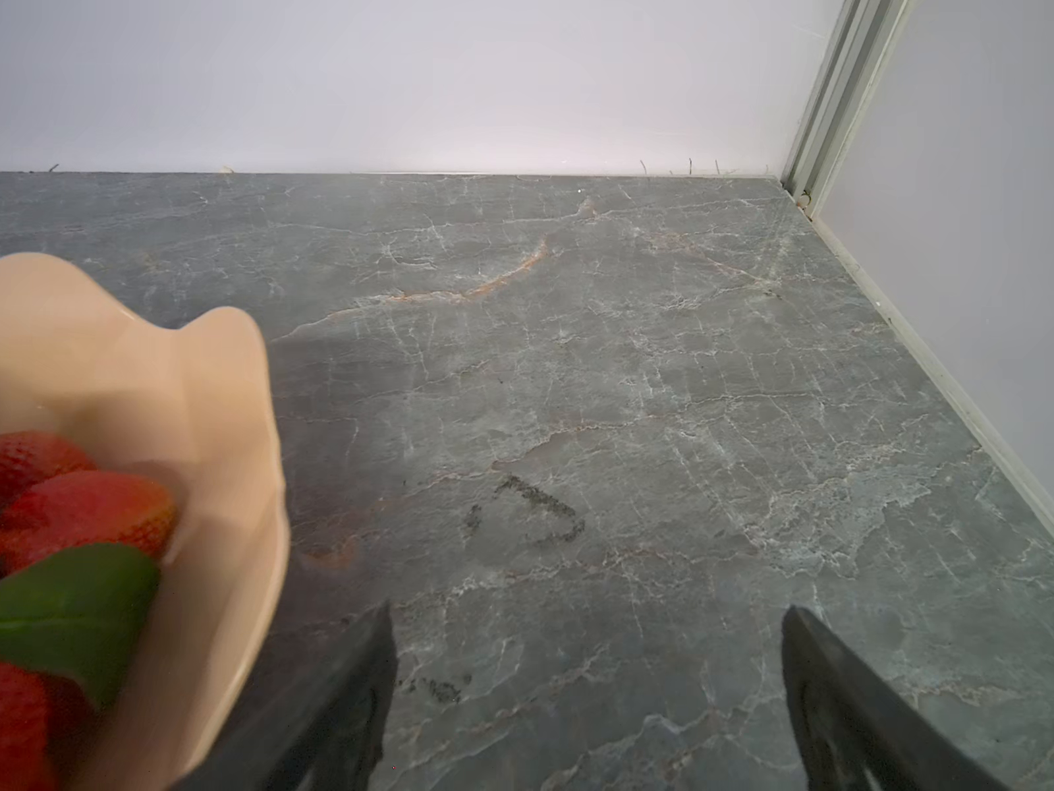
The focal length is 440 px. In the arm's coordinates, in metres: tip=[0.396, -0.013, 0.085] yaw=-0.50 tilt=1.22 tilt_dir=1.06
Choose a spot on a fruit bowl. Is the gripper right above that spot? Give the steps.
Fruit bowl: at (156, 397)
Going straight down, the gripper lands at: (575, 703)
Offset right in the picture ~ -0.163 m
Offset up in the picture ~ 0.085 m
Picture right, in the arm's axes = (cos(yaw), sin(yaw)) = (cos(-0.50), sin(-0.50)) = (0.878, -0.479)
Picture up, in the arm's axes = (-sin(yaw), cos(yaw)) = (0.479, 0.878)
Move = offset right * picture right + offset up * picture up = -0.163 * (0.878, -0.479) + 0.085 * (0.479, 0.878) = (-0.102, 0.153) m
New position = tip + move = (0.396, -0.013) + (-0.102, 0.153) = (0.294, 0.140) m
Length of the move = sqrt((-0.102)**2 + 0.153**2) = 0.184 m
Lined up (within 0.02 m)? 0.184 >= 0.02, so no
